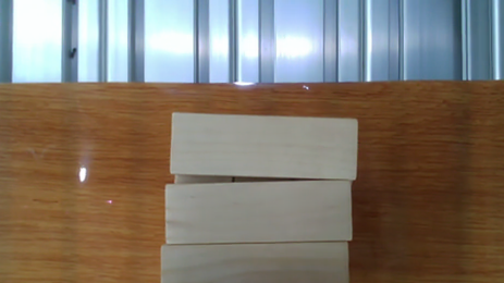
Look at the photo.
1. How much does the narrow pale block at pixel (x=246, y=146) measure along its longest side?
7.5 cm
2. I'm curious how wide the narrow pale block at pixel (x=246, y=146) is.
2.4 cm
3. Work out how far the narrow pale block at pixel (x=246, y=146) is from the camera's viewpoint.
19.8 cm
